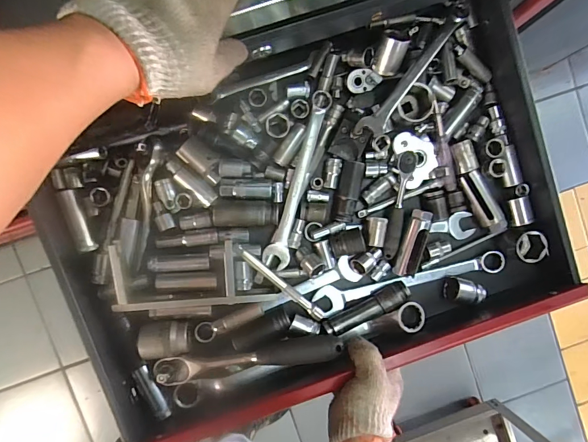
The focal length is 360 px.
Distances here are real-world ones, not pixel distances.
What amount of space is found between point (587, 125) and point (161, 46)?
137.9 cm

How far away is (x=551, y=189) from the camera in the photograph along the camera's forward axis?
0.45 m

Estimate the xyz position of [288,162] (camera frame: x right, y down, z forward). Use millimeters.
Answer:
(-8, -74, 468)

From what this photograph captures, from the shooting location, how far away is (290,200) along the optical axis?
47.0 cm

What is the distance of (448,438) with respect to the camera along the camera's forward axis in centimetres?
111.8

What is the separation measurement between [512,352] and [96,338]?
136.7cm

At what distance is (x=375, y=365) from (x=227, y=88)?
1.268 feet

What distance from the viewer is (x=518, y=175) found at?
47.6 centimetres

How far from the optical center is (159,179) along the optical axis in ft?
1.48

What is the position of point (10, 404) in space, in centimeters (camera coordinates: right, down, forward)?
(-85.1, 55.0, 106.1)

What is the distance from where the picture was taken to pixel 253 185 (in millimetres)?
458

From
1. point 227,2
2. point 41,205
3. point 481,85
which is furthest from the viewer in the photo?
point 481,85

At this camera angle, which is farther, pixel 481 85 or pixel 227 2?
pixel 481 85

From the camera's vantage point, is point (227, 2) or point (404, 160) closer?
point (227, 2)

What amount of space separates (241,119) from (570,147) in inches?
50.38

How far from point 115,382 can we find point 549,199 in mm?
585

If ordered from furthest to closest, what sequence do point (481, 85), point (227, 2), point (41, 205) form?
1. point (481, 85)
2. point (41, 205)
3. point (227, 2)

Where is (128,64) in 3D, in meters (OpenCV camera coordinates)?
(-0.114, -0.107, 0.256)

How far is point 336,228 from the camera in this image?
47.1cm

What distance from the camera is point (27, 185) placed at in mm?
174

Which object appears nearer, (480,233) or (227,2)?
(227,2)

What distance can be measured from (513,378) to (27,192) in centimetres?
155.3

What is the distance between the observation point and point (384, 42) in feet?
1.45
